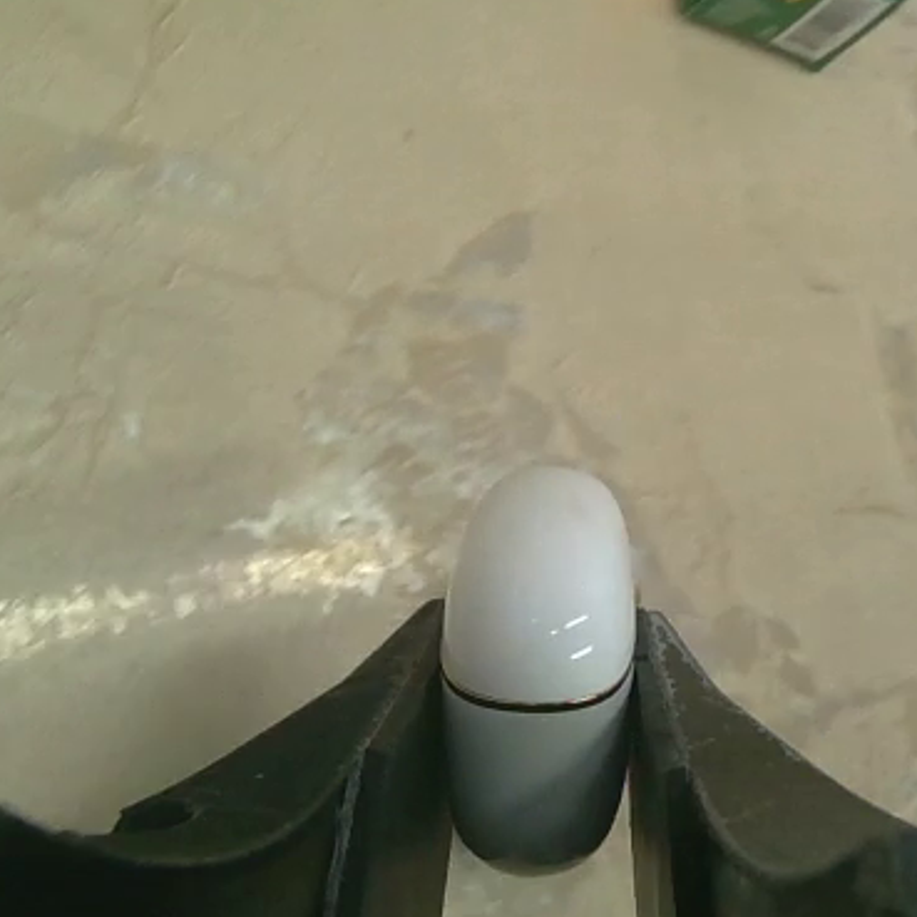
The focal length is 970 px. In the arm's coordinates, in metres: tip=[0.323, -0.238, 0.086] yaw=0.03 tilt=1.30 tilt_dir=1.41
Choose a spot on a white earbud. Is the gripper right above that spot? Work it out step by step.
White earbud: at (540, 620)
Where the gripper would land: (363, 694)
Gap right in the picture ~ -0.019 m, after correcting for the viewing angle (in raw pixels, the point is right of the landing spot)
Gap up in the picture ~ -0.008 m, after correcting for the viewing angle (in raw pixels, the point is above the landing spot)
Picture right, in the arm's axes = (cos(yaw), sin(yaw)) = (cos(0.03), sin(0.03)) = (1.000, 0.030)
Picture up, in the arm's axes = (-sin(yaw), cos(yaw)) = (-0.030, 1.000)
Move = gap right * picture right + gap up * picture up = -0.019 * (1.000, 0.030) + (-0.008) * (-0.030, 1.000) = (-0.019, -0.009) m
New position = tip + move = (0.323, -0.238) + (-0.019, -0.009) = (0.304, -0.247) m
Length of the move = sqrt((-0.019)**2 + (-0.009)**2) = 0.021 m
Lined up (within 0.02 m)? 0.021 >= 0.02, so no
